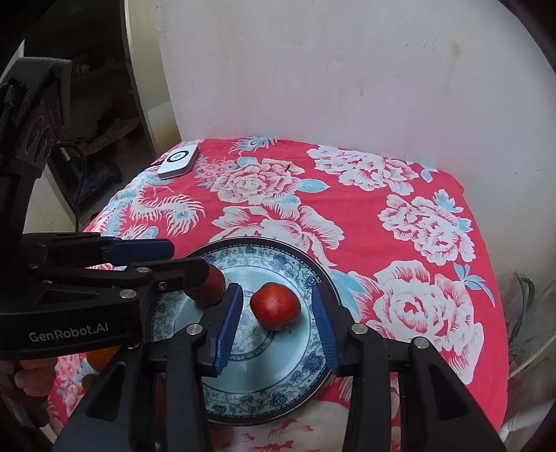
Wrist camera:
Of the surface at (x=291, y=121) and the surface at (x=207, y=327), the more remote from the camera is the surface at (x=291, y=121).
Comparing how far the surface at (x=147, y=202) and the surface at (x=443, y=355) are from the camera, the nearer is the surface at (x=443, y=355).
In this image, the depth of the surface at (x=114, y=346) is roughly 5.5 centimetres.
The estimated depth of the surface at (x=140, y=241) from the camera is 13.2 centimetres.
The surface at (x=158, y=261) has a depth from the camera of 10.6 centimetres.
As the crow flies, the surface at (x=158, y=261) to the surface at (x=140, y=241) is 4.4 centimetres.
